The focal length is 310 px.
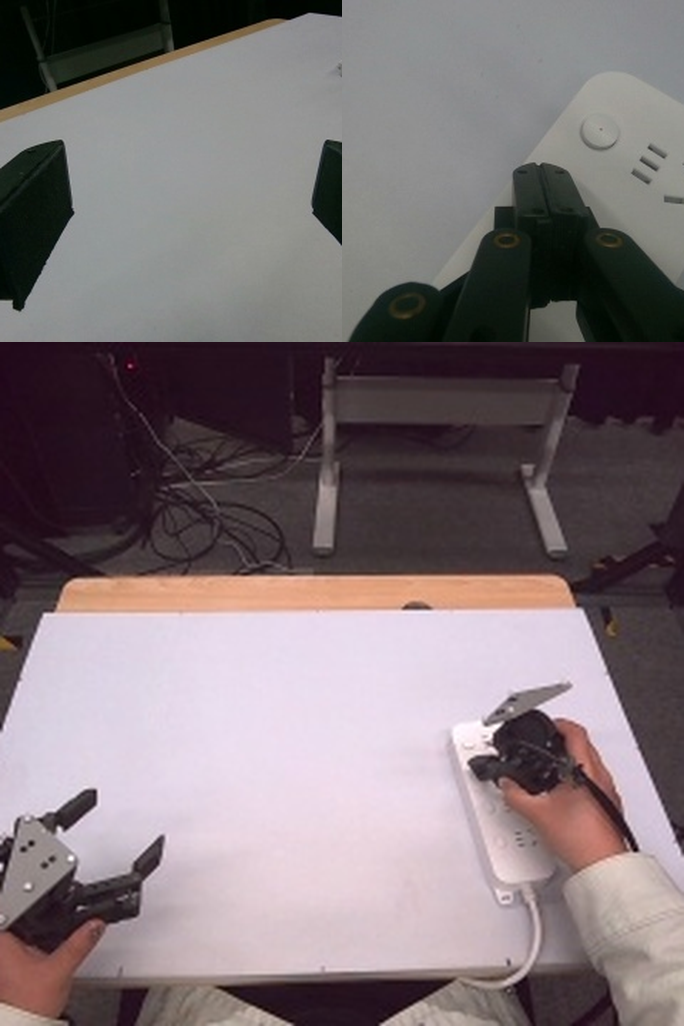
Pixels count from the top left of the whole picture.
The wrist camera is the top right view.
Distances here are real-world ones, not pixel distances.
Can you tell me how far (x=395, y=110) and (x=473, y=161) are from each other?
49 mm

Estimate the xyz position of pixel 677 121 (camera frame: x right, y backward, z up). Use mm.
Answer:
(64, -123, 19)

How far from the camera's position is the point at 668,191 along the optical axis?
114 millimetres

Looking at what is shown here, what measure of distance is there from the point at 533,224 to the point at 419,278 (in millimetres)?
82

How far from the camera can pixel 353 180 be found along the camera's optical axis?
0.14m

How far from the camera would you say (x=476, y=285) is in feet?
0.18

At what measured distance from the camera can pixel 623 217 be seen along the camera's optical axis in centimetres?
11.0

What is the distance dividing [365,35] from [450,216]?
0.373ft

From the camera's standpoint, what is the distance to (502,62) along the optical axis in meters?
0.17

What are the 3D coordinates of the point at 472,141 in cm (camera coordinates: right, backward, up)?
(-2.0, -15.2, 1.4)

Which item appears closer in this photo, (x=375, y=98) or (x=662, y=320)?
(x=662, y=320)

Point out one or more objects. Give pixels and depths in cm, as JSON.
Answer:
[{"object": "power strip", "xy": [658, 178], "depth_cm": 11.5}, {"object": "round button", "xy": [599, 131], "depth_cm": 11.9}]

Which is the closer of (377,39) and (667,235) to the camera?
(667,235)

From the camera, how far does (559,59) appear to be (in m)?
0.17

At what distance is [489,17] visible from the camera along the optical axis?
0.17 meters

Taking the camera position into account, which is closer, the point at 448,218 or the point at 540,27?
the point at 448,218

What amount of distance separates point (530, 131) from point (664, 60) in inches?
3.40

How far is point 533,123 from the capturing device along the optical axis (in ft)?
0.51
